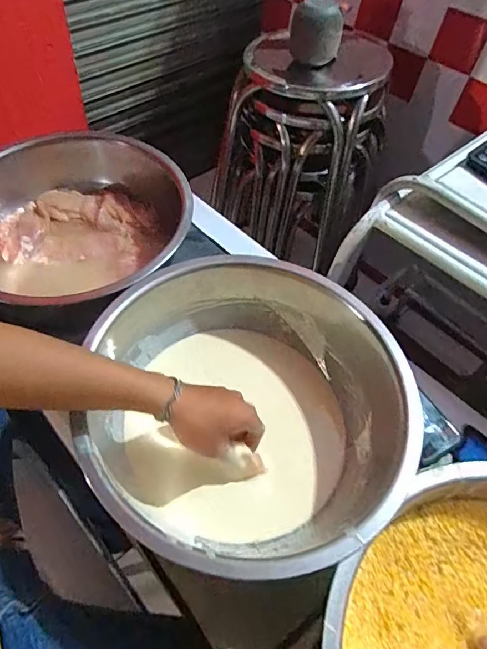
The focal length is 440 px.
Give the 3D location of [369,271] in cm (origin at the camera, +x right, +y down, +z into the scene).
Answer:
(34.2, -16.0, 127.0)

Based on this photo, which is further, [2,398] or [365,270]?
[365,270]

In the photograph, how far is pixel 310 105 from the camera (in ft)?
2.713

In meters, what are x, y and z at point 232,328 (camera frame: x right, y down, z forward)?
(-0.021, 0.001, 0.665)

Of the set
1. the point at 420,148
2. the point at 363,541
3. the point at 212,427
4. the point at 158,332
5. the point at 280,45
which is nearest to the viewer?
the point at 363,541

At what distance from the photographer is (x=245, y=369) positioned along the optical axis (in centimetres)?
61.6

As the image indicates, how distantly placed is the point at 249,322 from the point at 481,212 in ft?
1.118

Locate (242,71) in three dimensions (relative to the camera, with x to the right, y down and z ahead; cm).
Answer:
(-0.7, -50.8, 84.6)

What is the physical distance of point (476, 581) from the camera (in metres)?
0.475

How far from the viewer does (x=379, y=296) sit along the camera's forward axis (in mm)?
1294

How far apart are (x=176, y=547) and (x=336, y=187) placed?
75.5 centimetres

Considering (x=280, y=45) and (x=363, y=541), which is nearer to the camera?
(x=363, y=541)

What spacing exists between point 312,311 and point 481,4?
72.1 centimetres

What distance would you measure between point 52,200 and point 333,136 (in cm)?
54.0

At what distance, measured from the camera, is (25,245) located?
675 millimetres

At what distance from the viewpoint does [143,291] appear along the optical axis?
1.809ft

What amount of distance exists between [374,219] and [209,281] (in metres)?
0.249

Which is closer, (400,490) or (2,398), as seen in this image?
(2,398)

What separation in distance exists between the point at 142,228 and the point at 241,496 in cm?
45.2

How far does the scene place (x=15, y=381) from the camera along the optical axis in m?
0.358

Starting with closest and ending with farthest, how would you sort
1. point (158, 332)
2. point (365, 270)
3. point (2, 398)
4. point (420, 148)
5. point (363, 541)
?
point (2, 398) < point (363, 541) < point (158, 332) < point (420, 148) < point (365, 270)

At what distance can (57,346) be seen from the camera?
38.9cm

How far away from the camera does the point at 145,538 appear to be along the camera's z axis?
1.294 ft
